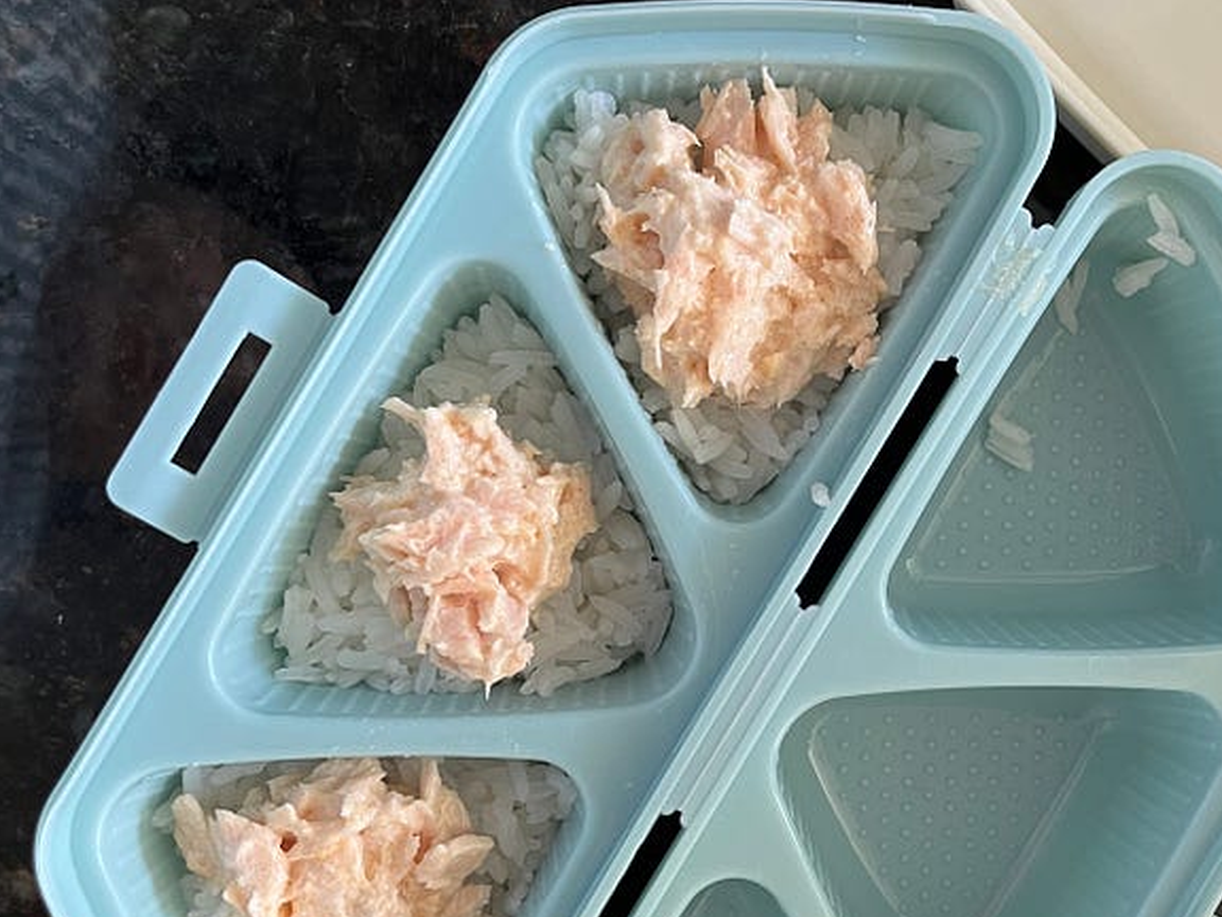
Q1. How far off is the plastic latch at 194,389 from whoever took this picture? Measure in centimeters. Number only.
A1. 28.1

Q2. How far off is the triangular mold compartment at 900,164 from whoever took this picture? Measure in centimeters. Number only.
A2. 29.2

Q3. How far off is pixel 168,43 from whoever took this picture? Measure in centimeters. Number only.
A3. 32.4

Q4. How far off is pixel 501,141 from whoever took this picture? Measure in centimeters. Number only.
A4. 28.1

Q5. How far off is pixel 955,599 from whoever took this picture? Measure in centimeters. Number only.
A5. 32.3

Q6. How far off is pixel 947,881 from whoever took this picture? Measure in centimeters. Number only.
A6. 32.8

